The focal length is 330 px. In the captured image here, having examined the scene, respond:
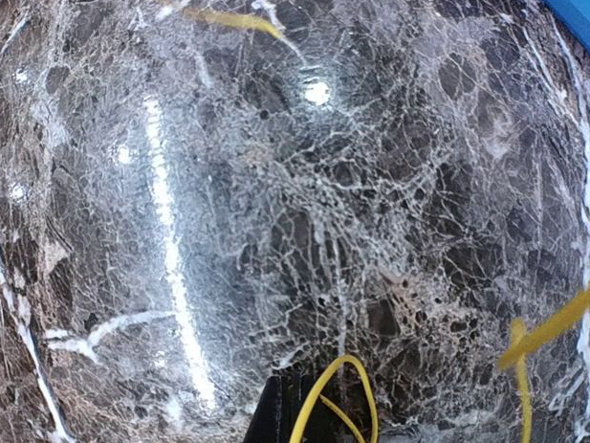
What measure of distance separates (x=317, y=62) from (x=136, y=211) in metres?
0.083

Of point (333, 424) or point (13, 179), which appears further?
point (13, 179)

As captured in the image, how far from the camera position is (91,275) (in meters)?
0.107

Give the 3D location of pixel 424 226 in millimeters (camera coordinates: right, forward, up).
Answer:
(41, 98, -1)

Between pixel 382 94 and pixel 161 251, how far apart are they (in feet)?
0.302

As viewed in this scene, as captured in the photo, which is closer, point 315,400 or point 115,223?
point 315,400

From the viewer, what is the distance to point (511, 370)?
0.297 ft

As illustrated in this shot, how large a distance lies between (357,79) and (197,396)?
0.403 ft

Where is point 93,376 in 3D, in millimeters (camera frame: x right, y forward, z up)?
(-81, 104, -62)

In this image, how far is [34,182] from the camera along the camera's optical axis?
0.374 feet

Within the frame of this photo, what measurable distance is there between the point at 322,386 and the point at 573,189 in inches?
4.49

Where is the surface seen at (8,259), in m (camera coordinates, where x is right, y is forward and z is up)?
(-0.136, 0.113, -0.018)

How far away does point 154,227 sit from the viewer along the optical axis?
0.349 ft

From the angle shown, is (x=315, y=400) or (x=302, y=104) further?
(x=302, y=104)

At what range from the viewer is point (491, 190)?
0.097 meters

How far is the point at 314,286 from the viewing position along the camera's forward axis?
10.0 cm

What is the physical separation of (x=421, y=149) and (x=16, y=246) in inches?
6.82

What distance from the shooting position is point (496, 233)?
95 mm

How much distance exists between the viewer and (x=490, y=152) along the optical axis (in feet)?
0.320

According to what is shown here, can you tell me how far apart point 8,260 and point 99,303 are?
64 millimetres

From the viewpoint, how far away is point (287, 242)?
0.102 metres
